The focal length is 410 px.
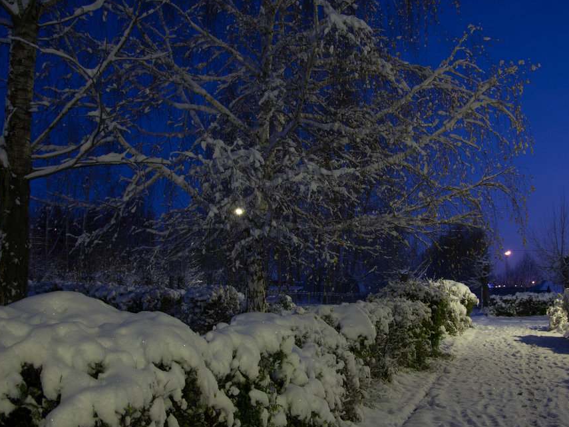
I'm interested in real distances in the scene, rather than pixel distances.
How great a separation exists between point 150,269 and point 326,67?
4033mm

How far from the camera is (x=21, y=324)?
225cm

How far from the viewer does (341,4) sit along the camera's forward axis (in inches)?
216

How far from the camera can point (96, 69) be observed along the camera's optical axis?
3964 millimetres

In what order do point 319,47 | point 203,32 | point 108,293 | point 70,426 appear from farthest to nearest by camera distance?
1. point 108,293
2. point 203,32
3. point 319,47
4. point 70,426

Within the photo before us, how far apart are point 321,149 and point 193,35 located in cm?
273

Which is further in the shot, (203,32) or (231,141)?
(231,141)

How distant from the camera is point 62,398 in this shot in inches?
77.1

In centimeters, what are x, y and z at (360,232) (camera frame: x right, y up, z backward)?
(113, -29, -602)

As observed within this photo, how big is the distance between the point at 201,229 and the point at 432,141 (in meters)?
3.71

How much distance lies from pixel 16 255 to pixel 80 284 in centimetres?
1007

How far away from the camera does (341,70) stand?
5.17 metres

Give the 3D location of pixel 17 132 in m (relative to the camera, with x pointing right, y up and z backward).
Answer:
(-2.48, 0.75, -4.03)

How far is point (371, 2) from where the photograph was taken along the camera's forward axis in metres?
6.13

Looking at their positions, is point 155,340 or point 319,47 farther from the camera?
point 319,47

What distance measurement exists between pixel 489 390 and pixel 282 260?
3673 mm

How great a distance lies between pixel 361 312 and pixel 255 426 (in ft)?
8.61

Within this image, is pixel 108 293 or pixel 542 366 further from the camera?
pixel 108 293

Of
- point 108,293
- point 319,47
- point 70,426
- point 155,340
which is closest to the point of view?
point 70,426

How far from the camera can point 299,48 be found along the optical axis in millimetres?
6263

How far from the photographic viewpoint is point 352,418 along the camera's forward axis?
4423mm

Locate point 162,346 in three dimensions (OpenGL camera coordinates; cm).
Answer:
(-69, -76, -236)

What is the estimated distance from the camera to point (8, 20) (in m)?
4.22
